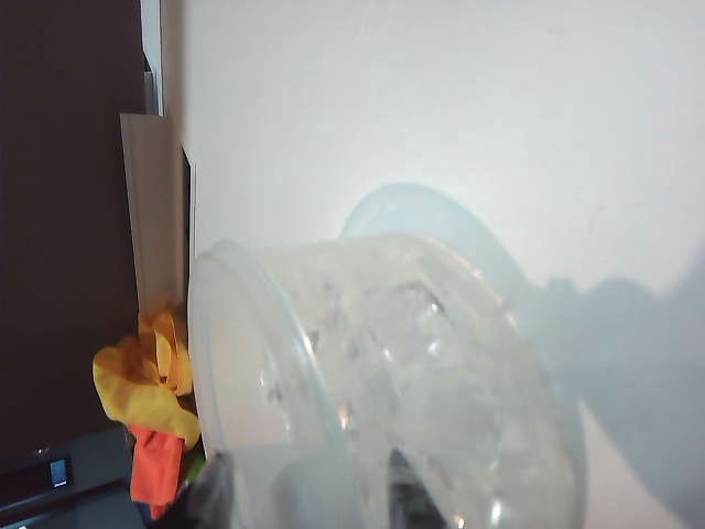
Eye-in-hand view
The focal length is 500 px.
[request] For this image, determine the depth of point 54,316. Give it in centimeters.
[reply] 75.7 centimeters or so.
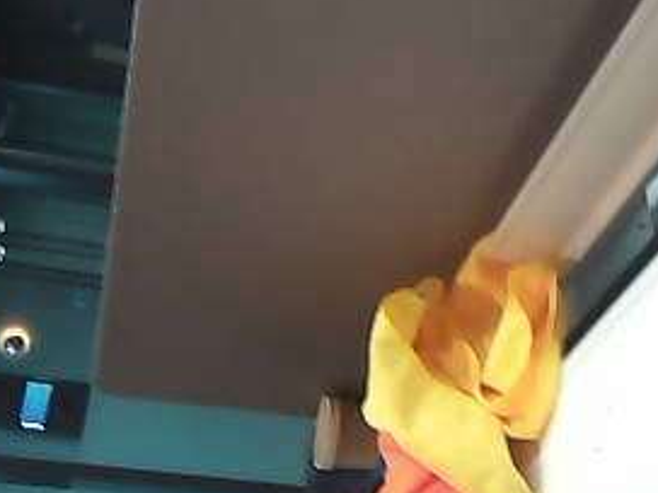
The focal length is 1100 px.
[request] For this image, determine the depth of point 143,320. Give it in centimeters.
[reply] 100.7 centimeters or so.
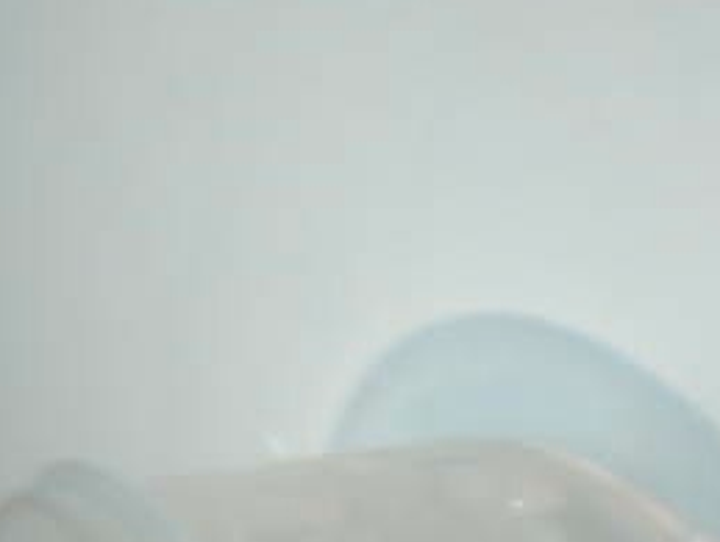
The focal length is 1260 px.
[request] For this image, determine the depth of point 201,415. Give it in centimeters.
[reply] 30.8 centimeters or so.
